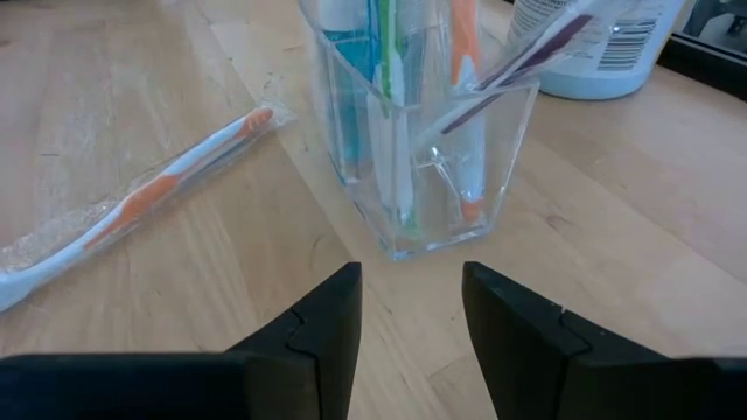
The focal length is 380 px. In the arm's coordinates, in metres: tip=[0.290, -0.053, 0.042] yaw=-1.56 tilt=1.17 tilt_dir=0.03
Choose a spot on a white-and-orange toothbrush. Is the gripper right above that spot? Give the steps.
White-and-orange toothbrush: at (19, 281)
Where the gripper would land: (411, 355)
Error right in the image ≈ -0.165 m
Error up in the image ≈ 0.029 m
Image right, in the arm's axes = (cos(yaw), sin(yaw)) = (cos(-1.56), sin(-1.56)) = (0.011, -1.000)
Image up, in the arm's axes = (-sin(yaw), cos(yaw)) = (1.000, 0.011)
Move = error right × image right + error up × image up = -0.165 × (0.011, -1.000) + 0.029 × (1.000, 0.011) = (0.027, 0.165) m
Target = tip + move = (0.290, -0.053) + (0.027, 0.165) = (0.317, 0.112) m
Length of the move = √(0.027² + 0.165²) = 0.167 m
Lined up (within 0.02 m)? 0.167 ≥ 0.02, so no
